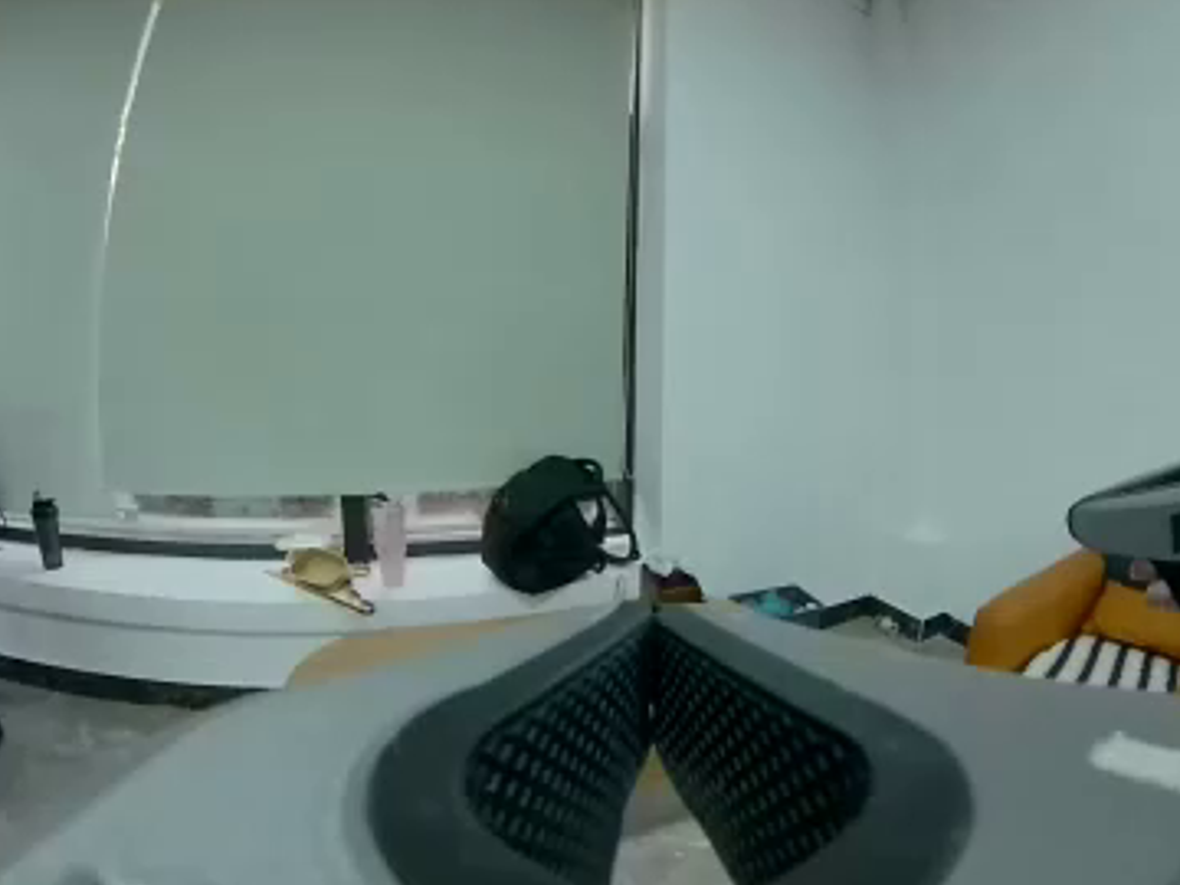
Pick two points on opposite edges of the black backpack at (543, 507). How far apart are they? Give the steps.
True size ≈ 34.0 cm
Edge pixels: (528, 467), (569, 577)
Size in pixels = √((569 − 528)² + (577 − 467)²) = 117 px
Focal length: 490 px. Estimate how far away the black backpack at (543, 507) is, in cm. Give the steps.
Depth = focal length × true size ÷ size in pixels = 490 × 34.0 ÷ 117 = 142.4 cm
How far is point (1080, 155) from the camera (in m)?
1.181
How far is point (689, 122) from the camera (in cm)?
150.0
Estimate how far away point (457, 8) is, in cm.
141.1
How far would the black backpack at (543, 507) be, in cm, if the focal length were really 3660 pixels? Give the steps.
Depth = focal length × true size ÷ size in pixels = 3660 × 34.0 ÷ 117 = 1063.6 cm
